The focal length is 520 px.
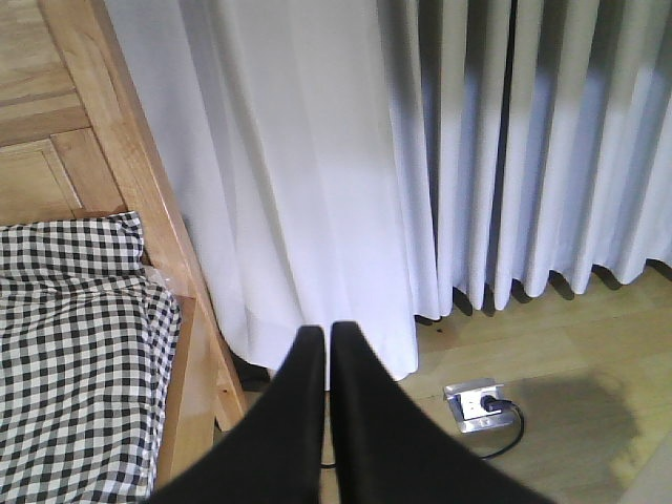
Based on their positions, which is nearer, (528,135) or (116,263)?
(116,263)

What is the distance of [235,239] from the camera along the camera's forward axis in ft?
3.25

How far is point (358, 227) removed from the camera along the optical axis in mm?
998

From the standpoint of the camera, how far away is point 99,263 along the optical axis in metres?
0.82

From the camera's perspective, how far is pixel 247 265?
999 millimetres

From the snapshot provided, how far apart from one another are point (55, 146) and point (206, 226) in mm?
287

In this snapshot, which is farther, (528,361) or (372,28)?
(528,361)

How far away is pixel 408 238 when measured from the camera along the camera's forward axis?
3.859 ft

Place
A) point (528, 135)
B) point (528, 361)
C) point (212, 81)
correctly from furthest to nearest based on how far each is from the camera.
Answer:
point (528, 361), point (528, 135), point (212, 81)

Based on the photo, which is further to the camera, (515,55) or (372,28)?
(515,55)

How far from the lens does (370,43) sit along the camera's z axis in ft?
2.78

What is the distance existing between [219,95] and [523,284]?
91.3cm

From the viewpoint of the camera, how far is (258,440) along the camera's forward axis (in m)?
0.07

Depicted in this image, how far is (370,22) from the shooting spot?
83.3cm

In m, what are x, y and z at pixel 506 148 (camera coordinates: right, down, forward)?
(0.374, -0.166, 1.076)

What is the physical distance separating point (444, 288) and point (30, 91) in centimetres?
95.2

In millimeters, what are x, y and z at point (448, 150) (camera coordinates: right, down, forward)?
(253, -160, 1065)

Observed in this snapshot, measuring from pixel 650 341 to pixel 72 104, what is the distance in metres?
1.29

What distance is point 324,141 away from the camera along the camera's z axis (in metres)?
0.92

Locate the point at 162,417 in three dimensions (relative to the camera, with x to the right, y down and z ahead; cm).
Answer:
(-21.8, 25.3, 70.2)

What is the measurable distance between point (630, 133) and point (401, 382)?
29.71 inches

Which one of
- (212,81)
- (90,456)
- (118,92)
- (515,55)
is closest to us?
(90,456)

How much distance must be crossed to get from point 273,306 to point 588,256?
79.0 centimetres
